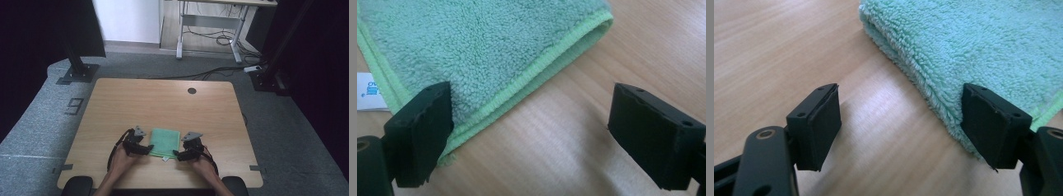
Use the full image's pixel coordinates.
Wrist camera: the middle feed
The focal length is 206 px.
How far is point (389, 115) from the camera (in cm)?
9.9
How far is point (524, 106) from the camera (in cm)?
11.0
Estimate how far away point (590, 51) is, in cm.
12.7
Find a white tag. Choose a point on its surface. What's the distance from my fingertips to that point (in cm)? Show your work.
Where the fingertips would meet: at (530, 93), depth ≈ 11.2 cm
White tag: at (366, 92), depth ≈ 11.1 cm
Ahead = object depth - fingertip depth = 11.1 - 11.2 = -0.1 cm
Right of the fingertips ≈ -8.9 cm
Down from the fingertips ≈ -0.1 cm
Straight-line distance = sqrt(ahead^2 + right^2 + down^2) = sqrt((-0.1)^2 + (-8.9)^2 + (-0.1)^2) = 8.9 cm
